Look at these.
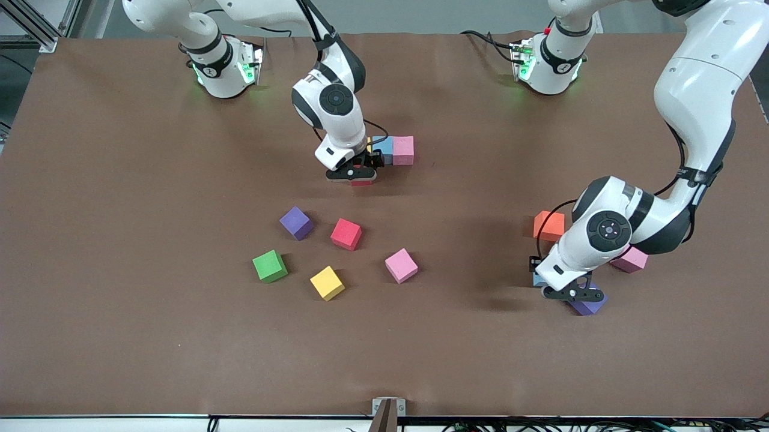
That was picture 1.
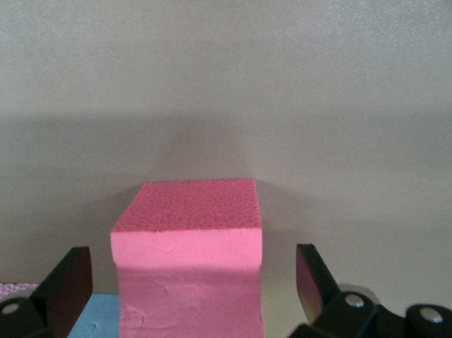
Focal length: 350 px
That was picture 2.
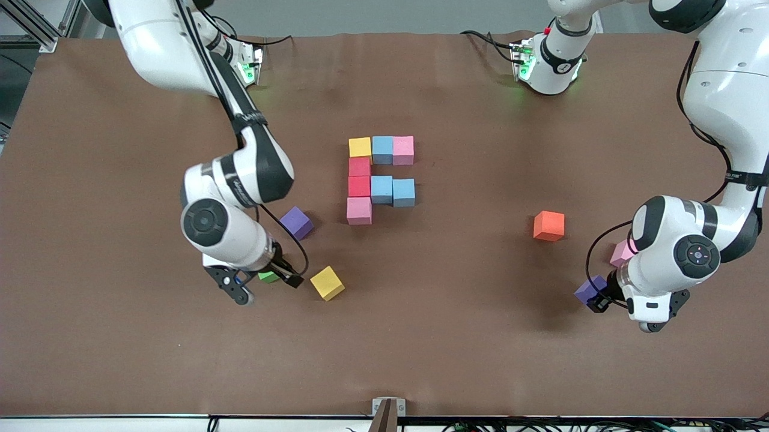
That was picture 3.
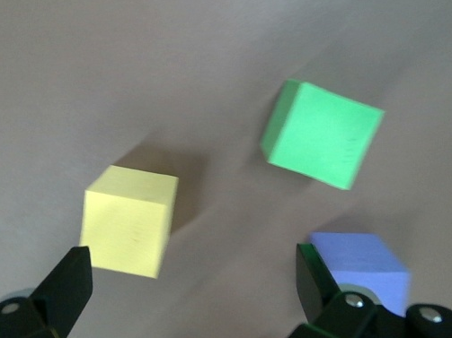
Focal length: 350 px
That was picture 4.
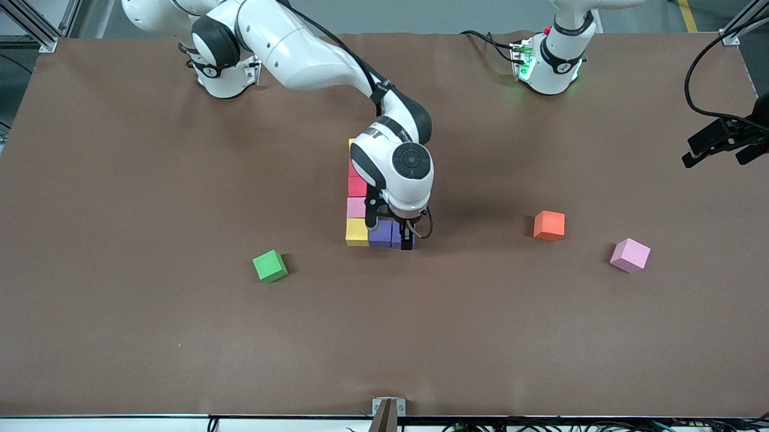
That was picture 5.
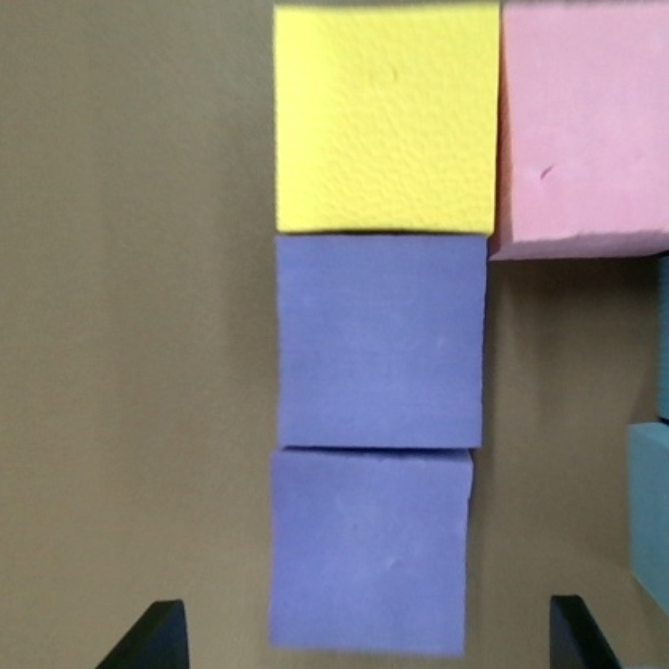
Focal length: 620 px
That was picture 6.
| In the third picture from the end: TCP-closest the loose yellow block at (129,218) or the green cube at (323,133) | the loose yellow block |
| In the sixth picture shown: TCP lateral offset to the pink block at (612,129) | 6.7 centimetres to the right |
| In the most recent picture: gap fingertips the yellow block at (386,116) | 13.2 centimetres |
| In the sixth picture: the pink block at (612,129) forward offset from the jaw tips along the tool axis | 1.8 centimetres |
